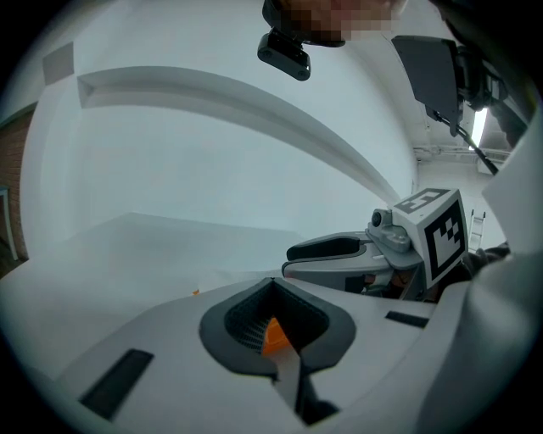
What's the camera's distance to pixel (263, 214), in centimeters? 83.7cm
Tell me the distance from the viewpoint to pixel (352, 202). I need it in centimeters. 132.8cm
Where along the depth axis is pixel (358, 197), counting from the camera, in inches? 54.5in
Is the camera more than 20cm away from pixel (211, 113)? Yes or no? yes
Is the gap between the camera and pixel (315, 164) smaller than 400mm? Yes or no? no
